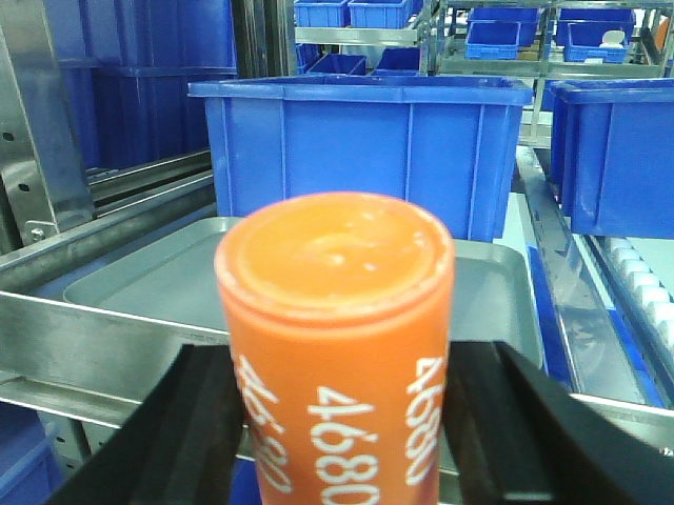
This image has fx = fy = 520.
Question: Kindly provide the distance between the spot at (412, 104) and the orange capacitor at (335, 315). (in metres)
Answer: The actual distance between the spot at (412, 104) and the orange capacitor at (335, 315) is close to 0.460 m.

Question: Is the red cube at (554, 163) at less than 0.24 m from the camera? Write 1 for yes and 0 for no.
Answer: The camera can't see the red cube from here.

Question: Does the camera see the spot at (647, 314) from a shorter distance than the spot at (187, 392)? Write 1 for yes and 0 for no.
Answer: 0

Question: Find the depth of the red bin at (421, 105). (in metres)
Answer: No red bin in view, so I can't say.

